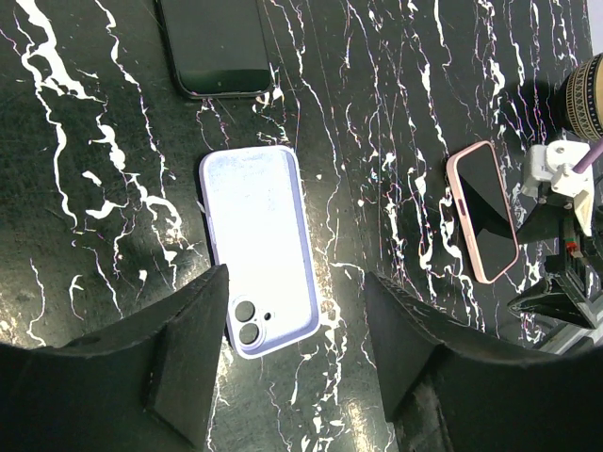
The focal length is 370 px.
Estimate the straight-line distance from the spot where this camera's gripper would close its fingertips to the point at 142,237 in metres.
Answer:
0.137

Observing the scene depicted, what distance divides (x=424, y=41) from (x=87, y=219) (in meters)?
0.348

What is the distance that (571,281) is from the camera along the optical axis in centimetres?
29.9

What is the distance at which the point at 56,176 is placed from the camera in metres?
0.214

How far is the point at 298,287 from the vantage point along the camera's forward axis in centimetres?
29.5

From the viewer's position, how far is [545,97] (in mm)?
488

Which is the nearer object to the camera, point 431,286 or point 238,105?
point 238,105

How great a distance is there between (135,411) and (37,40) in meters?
0.236

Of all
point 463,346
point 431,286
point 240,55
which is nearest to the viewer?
point 463,346

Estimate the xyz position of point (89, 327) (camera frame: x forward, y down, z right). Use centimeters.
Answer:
(22.4, 6.0, -13.1)

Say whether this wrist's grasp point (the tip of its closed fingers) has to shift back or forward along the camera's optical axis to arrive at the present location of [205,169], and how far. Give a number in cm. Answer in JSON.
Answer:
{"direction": "forward", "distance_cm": 9.8}

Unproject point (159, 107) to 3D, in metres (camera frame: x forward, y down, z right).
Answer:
(0.243, -0.081, -0.095)

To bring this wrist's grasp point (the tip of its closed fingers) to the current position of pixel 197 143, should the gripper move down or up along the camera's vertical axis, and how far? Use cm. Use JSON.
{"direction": "up", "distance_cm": 7.9}

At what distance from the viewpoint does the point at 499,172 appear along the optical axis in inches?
17.02

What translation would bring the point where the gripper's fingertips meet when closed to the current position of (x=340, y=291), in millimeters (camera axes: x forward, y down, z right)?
(171, 35, 35)

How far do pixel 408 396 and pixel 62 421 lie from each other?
0.074 metres

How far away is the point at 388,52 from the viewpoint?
345 mm

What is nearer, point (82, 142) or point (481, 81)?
point (82, 142)

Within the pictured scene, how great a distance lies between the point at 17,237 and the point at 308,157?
0.664 ft

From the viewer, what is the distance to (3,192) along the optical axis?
20.2 cm

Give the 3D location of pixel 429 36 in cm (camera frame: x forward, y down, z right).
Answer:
(37.3, -19.8, 12.9)

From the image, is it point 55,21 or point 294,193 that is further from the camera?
point 294,193

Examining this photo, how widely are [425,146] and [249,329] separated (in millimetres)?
248

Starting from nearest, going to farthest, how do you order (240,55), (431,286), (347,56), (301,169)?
(240,55) < (301,169) < (347,56) < (431,286)

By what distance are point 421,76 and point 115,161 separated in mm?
297

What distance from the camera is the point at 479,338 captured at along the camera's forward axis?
0.080 m

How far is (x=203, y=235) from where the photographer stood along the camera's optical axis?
259 mm
